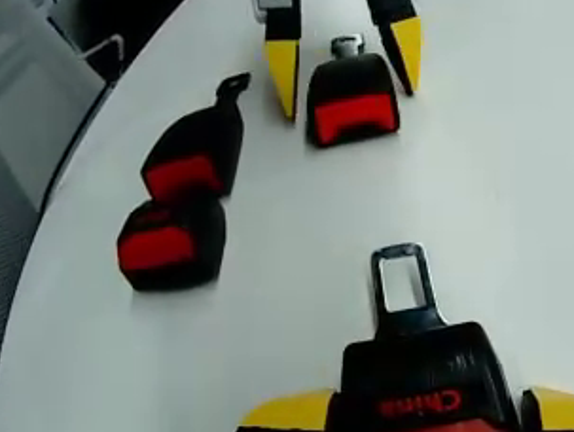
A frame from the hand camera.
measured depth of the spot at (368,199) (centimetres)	19.4
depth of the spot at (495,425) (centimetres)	8.4
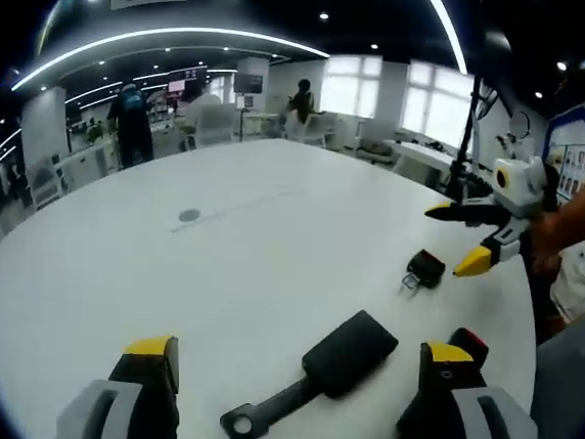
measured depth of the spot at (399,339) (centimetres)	18.2
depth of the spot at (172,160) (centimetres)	72.9
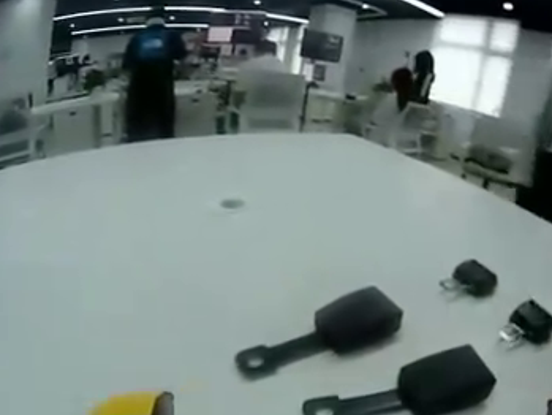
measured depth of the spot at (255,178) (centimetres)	72.4
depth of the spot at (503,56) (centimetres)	359.9
